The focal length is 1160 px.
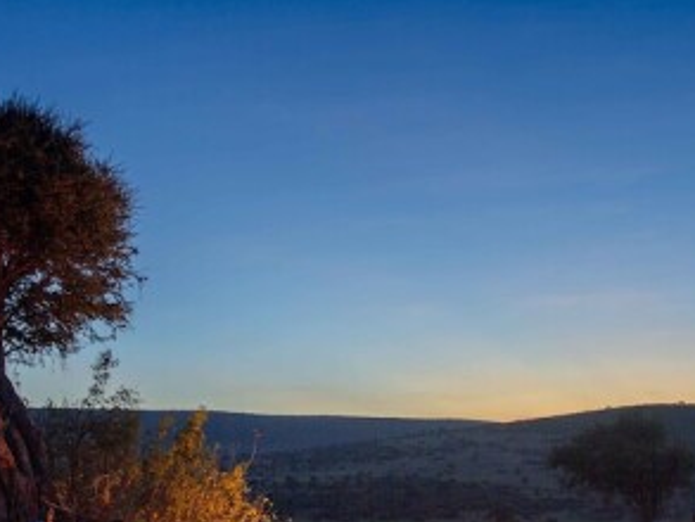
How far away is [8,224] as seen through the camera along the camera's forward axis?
1595 centimetres

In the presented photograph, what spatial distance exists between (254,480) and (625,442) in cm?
3586

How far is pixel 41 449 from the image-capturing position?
16262 millimetres

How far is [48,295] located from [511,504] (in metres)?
55.2

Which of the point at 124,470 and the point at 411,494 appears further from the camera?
the point at 411,494

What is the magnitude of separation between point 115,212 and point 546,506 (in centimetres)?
5540

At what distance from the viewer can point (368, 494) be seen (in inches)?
2788

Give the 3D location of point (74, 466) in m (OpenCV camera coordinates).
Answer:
(-4.09, 3.07, 17.11)

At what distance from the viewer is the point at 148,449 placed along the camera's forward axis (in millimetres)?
17544

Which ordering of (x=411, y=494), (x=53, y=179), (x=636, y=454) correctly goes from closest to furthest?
(x=53, y=179) → (x=636, y=454) → (x=411, y=494)

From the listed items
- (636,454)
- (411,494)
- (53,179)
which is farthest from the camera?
(411,494)

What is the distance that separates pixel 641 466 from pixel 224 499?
95.7ft

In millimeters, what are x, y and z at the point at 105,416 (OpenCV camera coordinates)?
(-3743, 2402, 17710)

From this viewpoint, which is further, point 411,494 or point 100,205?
point 411,494

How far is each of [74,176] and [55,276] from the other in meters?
1.81

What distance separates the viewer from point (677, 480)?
142ft

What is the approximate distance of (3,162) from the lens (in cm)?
1588

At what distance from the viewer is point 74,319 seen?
59.7 ft

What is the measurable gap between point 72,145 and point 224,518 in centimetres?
601

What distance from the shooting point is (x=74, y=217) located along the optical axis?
16582mm

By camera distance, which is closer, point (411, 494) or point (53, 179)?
point (53, 179)

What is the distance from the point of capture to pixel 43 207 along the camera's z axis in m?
16.0

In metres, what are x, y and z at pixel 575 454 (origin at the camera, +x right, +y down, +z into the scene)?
(8.84, 7.53, 44.98)
